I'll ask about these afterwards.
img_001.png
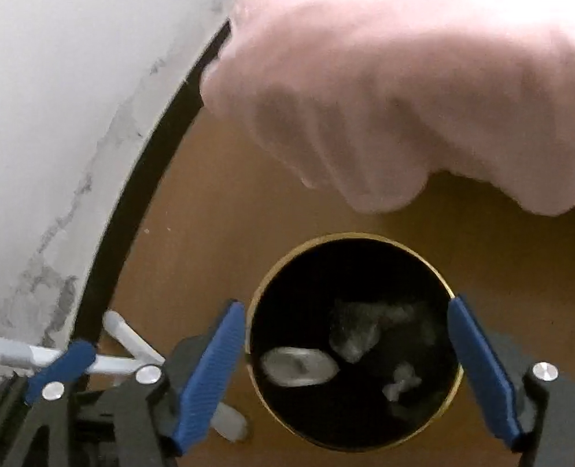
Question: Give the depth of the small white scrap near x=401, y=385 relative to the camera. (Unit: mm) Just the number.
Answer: 462

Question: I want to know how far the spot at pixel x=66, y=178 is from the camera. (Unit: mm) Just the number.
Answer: 747

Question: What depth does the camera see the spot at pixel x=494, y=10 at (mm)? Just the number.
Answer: 173

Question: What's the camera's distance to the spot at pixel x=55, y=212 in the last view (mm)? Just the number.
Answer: 744

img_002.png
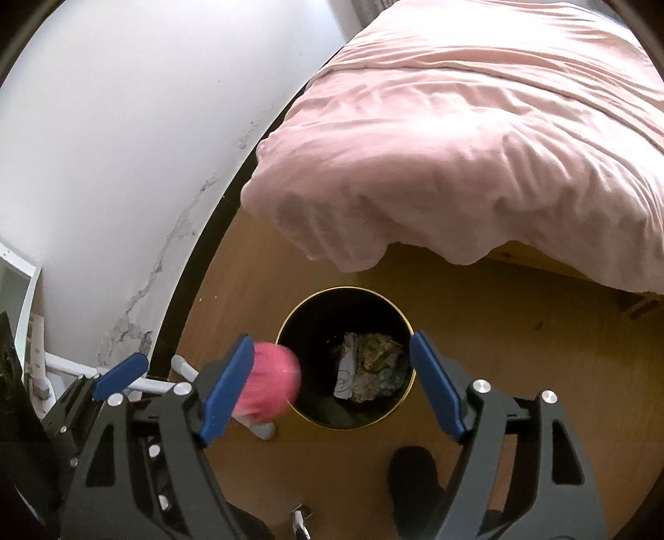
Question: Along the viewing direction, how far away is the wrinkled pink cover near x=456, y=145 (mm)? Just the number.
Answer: 233

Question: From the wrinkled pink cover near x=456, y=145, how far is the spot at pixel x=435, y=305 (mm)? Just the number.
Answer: 435

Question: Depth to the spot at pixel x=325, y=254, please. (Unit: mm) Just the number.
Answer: 474

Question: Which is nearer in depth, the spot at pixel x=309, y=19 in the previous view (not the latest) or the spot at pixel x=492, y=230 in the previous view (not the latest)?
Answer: spot at pixel x=309, y=19 in the previous view (not the latest)

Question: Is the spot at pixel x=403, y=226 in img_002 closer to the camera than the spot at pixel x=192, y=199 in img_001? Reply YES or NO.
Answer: YES

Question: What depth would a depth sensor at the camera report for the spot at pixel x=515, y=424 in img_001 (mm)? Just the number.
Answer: 57

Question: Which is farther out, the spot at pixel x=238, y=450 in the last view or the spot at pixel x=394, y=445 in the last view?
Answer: spot at pixel x=238, y=450 in the last view

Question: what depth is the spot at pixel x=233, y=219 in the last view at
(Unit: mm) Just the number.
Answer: 1019

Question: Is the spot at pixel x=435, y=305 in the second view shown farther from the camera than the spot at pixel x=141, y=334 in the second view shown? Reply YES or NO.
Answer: NO

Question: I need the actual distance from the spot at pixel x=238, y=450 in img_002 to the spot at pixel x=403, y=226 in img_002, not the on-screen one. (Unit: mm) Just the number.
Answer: 774

